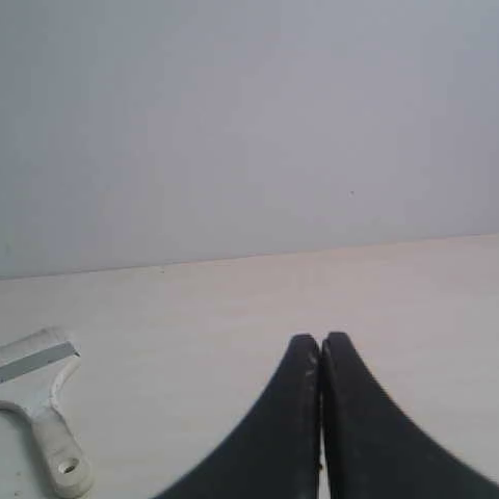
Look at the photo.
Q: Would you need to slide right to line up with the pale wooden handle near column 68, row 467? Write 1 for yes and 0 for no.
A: 0
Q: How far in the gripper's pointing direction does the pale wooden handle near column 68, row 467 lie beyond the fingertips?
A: Roughly 199 mm
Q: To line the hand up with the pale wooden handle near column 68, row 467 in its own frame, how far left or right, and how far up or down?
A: 180 mm to the left; 225 mm down
